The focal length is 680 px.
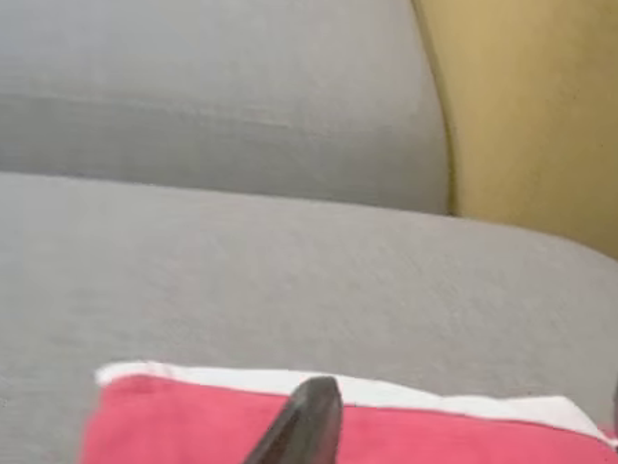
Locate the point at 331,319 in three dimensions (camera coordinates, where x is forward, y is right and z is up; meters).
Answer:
(0.305, 0.010, -0.039)

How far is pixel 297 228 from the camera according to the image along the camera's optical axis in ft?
1.189

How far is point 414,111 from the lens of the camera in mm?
533

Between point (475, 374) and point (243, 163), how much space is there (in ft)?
0.834

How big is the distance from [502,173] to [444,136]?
0.070 metres

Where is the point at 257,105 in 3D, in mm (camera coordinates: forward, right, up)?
(494, -32, 83)

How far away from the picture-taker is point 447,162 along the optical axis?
1.778 ft

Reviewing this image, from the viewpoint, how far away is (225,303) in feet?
1.000

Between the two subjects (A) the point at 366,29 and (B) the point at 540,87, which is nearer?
(B) the point at 540,87

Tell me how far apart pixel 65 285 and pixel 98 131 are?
19.7 centimetres

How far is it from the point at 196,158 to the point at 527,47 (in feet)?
0.759

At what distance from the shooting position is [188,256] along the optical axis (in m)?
0.329

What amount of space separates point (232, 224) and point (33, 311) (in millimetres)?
103

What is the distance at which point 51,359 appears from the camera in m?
0.268

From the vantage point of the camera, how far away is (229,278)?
1.047 feet

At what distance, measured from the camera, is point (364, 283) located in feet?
1.084

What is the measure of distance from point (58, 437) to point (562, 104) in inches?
13.69

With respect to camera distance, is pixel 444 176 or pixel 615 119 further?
pixel 444 176

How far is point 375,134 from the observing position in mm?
509

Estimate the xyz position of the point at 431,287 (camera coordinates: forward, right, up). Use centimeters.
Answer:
(33.7, 6.0, -2.7)
